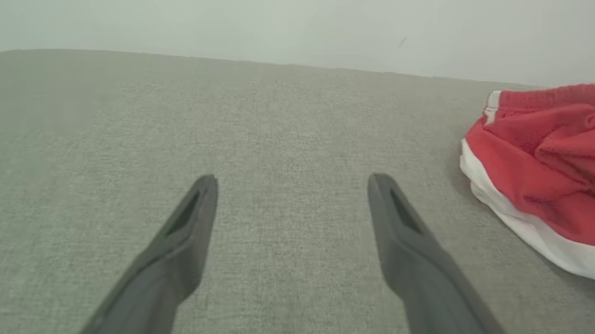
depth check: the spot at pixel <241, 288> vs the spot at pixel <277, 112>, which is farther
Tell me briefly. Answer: It's the spot at pixel <277, 112>.
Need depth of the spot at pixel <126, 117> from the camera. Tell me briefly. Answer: Roughly 30 cm from the viewpoint.
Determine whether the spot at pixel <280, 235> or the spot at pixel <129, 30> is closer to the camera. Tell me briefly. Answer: The spot at pixel <280, 235>, by the look of it.
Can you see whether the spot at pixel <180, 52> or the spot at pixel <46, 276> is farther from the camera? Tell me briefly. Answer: The spot at pixel <180, 52>.
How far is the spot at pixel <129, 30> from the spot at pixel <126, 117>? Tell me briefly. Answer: I get 34 cm.
